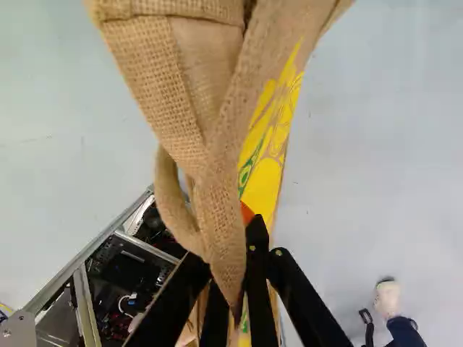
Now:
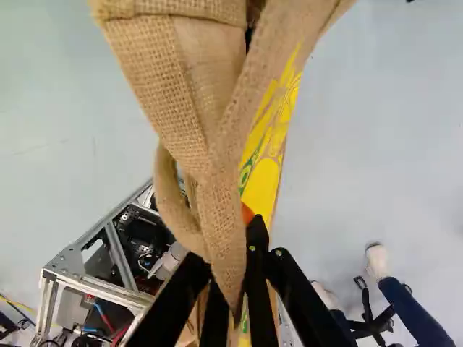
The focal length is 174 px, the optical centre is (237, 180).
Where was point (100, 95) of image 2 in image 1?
[93, 88]
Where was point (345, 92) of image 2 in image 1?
[383, 111]
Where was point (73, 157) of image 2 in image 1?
[58, 157]
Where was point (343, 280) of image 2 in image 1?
[347, 312]
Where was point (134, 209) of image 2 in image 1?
[117, 240]
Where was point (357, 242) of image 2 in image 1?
[369, 275]
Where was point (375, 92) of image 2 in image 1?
[417, 115]
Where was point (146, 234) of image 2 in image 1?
[130, 275]
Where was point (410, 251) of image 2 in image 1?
[423, 288]
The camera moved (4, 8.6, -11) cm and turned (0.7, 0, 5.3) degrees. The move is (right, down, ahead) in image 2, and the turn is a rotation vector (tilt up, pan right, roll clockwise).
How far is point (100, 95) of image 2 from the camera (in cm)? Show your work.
Same point in image 1: (93, 88)
Lens distortion: small
Corrected for the turn = (93, 88) rotated by (-0.7, 0, -5.3) degrees = (86, 104)
Parallax in x = 86 - 100 = -14 px
Pixels from centre = 86 - 237 = -151 px
Depth = (focal length * move right - pixels from centre * move ahead) / parallax = (174 * 4 - (-151) * (-11)) / (-14) = (696 - 1661) / (-14) = -965 / (-14) = 68.9 cm
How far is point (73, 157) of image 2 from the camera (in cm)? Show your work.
Same point in image 1: (58, 157)
Lens distortion: small
Corrected for the turn = (58, 157) rotated by (-0.7, 0, -5.3) degrees = (57, 176)
Parallax in y = 176 - 157 = 19 px
Pixels from centre = 176 - 180 = -4 px
Depth = (focal length * move down - pixels from centre * move ahead) / parallax = (174 * 8.6 - (-4) * (-11)) / 19 = (1496.4 - 44) / 19 = 1452.4 / 19 = 76.4 cm
